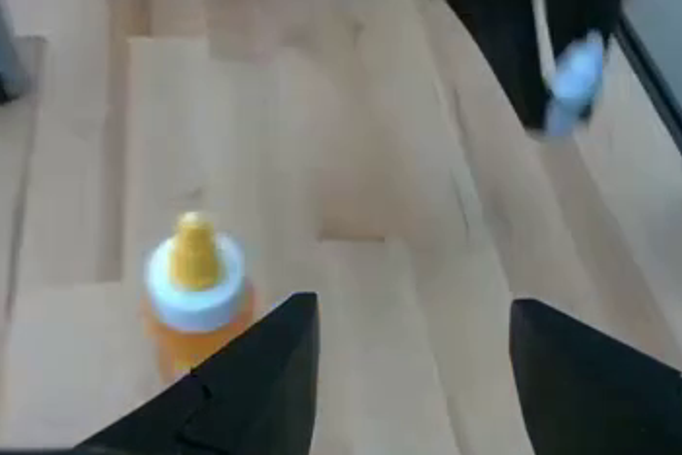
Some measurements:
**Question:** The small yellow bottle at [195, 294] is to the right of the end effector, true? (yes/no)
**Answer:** No.

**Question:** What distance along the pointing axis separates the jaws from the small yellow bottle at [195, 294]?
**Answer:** Something like 5.9 centimeters.

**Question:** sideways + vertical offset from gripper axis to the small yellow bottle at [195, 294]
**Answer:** Move 5.5 centimeters to the left and 2.5 centimeters down.

